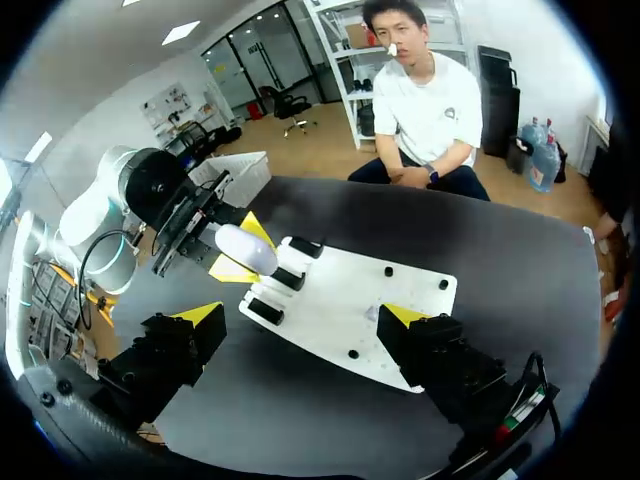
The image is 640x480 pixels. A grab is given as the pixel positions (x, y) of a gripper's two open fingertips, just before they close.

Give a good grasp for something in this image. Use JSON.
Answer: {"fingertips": [[302, 260], [314, 240]]}

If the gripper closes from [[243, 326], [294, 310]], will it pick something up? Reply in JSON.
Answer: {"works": false, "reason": "slips"}

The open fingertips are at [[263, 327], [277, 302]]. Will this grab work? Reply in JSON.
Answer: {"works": true}

